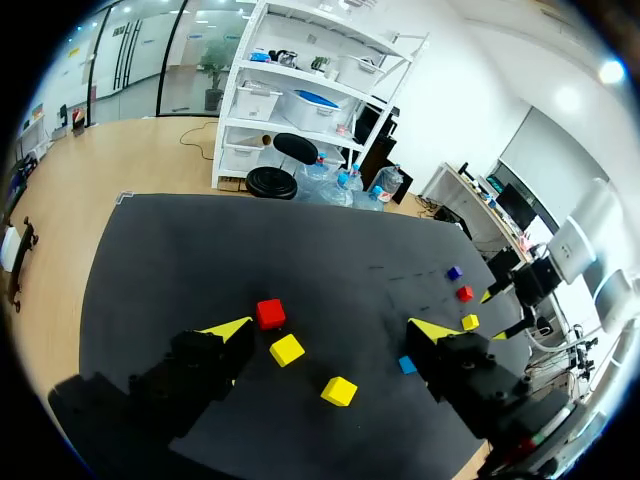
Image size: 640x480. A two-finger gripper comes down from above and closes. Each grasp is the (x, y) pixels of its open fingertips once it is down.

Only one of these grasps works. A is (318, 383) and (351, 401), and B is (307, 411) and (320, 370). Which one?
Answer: A

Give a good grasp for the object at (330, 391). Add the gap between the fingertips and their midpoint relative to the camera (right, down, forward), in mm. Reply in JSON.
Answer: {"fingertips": [[312, 378], [356, 405]], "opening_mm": 73, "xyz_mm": [7, 193, 224]}

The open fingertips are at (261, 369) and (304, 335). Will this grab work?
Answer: Yes

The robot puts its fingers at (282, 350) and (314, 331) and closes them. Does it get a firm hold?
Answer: No

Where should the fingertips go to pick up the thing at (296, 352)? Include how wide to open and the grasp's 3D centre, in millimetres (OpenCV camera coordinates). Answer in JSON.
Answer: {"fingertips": [[267, 363], [300, 342]], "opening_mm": 55, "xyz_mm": [-57, 138, 239]}

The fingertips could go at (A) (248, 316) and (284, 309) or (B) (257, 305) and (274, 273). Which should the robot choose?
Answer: A

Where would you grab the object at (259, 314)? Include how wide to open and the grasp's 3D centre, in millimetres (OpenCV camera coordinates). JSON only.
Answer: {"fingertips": [[249, 321], [286, 313]], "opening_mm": 54, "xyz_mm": [-82, 99, 263]}

